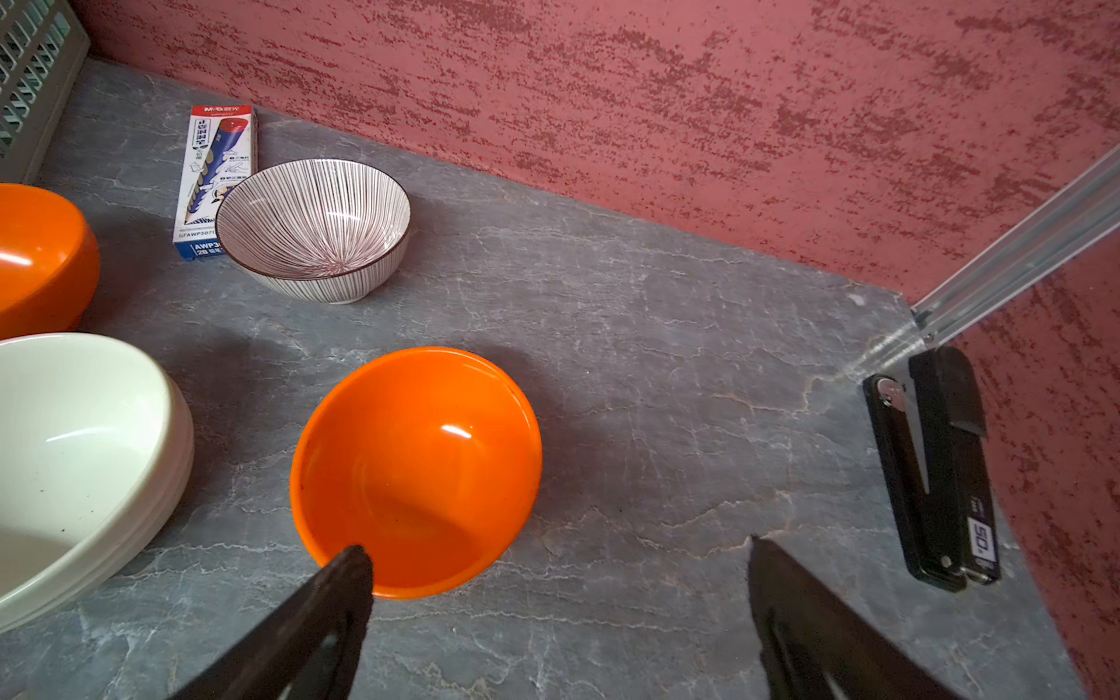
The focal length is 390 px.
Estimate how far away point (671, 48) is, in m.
0.328
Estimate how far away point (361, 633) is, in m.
0.093
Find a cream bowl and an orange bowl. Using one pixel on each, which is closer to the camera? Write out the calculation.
Cream bowl: pixel (95, 414), depth ≈ 20.0 cm
Orange bowl: pixel (417, 453), depth ≈ 22.6 cm
Comparison: 20.0 < 22.6
Closer: cream bowl
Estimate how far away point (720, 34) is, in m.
0.315
